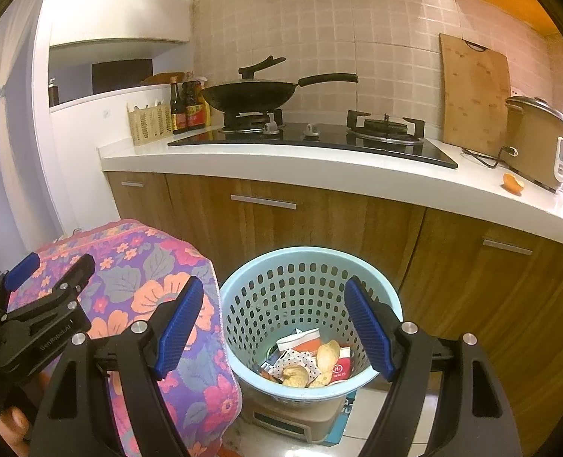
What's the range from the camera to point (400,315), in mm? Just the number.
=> 275
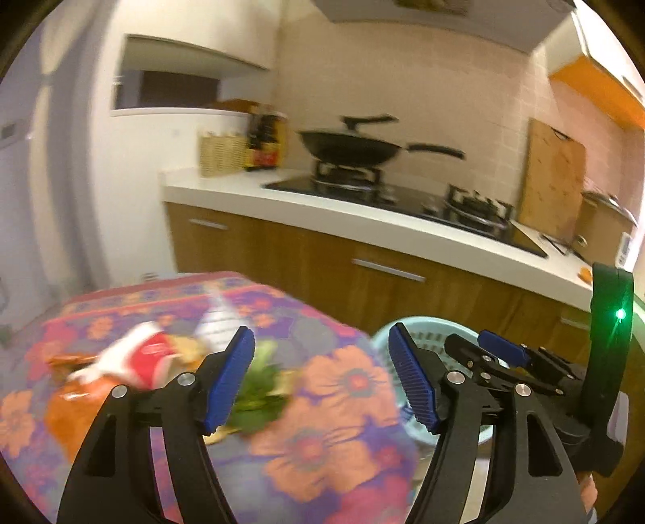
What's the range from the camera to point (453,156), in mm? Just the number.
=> 585
